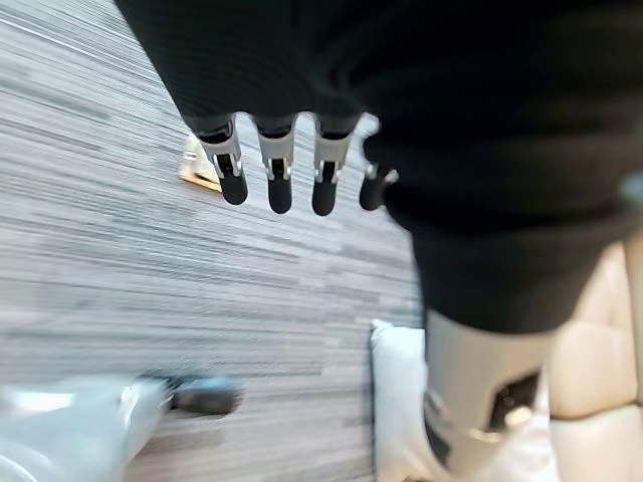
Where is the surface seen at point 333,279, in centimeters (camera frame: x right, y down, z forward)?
(1.1, 5.2, 78.9)

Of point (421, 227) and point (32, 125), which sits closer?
point (421, 227)

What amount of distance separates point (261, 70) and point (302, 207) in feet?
2.245

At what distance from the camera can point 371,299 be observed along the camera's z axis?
86.1 centimetres

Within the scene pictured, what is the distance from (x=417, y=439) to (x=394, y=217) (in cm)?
85.8

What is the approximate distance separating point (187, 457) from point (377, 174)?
652 millimetres

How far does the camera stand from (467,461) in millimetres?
84

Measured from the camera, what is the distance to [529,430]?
0.673 meters

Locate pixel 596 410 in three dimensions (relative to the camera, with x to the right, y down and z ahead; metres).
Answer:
(0.656, 0.371, 0.768)

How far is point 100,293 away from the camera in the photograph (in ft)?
1.679

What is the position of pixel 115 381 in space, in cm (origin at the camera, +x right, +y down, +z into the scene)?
(-34.5, 19.8, 51.0)

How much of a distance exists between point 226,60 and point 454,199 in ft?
0.202

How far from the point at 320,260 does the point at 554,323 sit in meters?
0.718

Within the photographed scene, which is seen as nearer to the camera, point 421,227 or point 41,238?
point 421,227

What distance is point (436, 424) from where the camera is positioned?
0.078 meters

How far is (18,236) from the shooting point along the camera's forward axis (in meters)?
0.462

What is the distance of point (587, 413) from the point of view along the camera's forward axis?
738mm

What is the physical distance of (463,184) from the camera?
0.182 feet

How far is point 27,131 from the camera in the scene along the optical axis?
47.9cm

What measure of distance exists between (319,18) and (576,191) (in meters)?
0.052

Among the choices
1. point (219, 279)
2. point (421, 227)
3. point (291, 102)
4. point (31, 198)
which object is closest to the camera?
point (421, 227)

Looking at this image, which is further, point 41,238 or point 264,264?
point 264,264

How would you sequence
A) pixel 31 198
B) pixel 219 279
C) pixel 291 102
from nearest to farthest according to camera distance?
pixel 291 102
pixel 31 198
pixel 219 279
